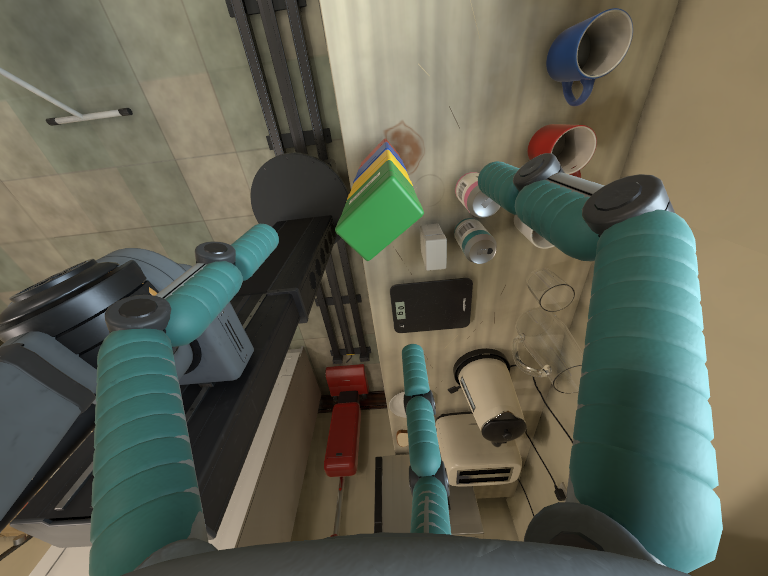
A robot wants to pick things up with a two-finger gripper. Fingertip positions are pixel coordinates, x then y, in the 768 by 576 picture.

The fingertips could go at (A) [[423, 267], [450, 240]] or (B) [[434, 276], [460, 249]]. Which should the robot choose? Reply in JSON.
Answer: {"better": "A", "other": "slips"}

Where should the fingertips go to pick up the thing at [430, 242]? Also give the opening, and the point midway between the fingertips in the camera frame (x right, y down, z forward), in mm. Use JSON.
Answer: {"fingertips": [[419, 250], [448, 247]], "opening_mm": 65, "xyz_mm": [111, -87, 617]}

